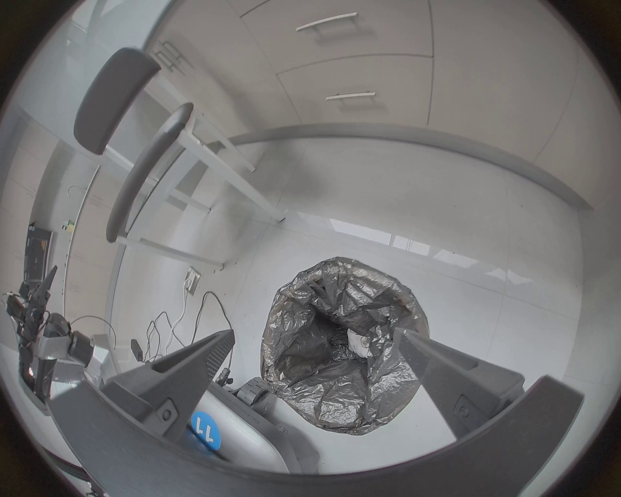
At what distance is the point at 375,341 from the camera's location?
0.706ft

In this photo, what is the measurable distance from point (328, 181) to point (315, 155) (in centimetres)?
16.7

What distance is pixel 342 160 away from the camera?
23.30 inches

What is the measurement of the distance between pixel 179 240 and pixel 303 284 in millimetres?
1027

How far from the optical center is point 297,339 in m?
0.251

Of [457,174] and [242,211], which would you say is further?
[242,211]

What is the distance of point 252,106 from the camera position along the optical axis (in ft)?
1.781

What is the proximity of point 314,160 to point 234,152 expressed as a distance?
0.360 m

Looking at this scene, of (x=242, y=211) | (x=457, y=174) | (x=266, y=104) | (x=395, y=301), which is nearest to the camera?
(x=395, y=301)

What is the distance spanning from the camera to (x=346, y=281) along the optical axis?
223mm

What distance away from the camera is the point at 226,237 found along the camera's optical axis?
0.700m

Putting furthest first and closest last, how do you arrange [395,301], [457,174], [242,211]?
1. [242,211]
2. [457,174]
3. [395,301]

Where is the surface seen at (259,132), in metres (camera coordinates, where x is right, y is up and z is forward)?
(-0.266, 0.605, 0.749)

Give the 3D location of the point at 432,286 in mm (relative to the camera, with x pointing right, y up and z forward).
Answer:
(318, -99, 373)

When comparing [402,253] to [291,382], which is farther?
[402,253]

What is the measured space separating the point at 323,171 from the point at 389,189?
0.257m

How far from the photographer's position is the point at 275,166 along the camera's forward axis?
721 millimetres

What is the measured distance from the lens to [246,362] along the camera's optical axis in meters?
0.494

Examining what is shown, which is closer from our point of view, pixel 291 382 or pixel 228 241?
pixel 291 382

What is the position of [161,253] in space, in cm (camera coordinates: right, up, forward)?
(-47.9, -1.6, 42.9)

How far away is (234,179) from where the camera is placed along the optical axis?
39.2 cm

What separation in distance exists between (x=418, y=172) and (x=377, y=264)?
0.343 m

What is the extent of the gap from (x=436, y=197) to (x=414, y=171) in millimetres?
116
